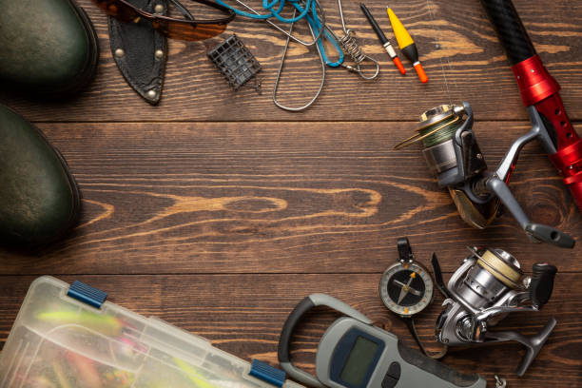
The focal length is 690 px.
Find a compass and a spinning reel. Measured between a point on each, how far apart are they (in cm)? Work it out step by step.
Compass: at (408, 290), depth ≈ 56.8 cm
Spinning reel: at (473, 169), depth ≈ 54.2 cm
Gap in the image plane ≈ 10.9 cm
Depth gap = 56.8 − 54.2 = 2.6 cm
Straight-line distance = √(gap in the image plane² + depth gap²) = √(10.9² + 2.6²) = 11.2 cm
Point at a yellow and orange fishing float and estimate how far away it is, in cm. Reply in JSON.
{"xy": [406, 45], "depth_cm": 57.5}
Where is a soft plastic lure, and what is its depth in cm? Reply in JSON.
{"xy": [84, 320], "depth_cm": 55.7}
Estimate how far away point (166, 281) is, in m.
0.581
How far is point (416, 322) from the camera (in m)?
0.581
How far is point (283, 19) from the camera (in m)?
0.577
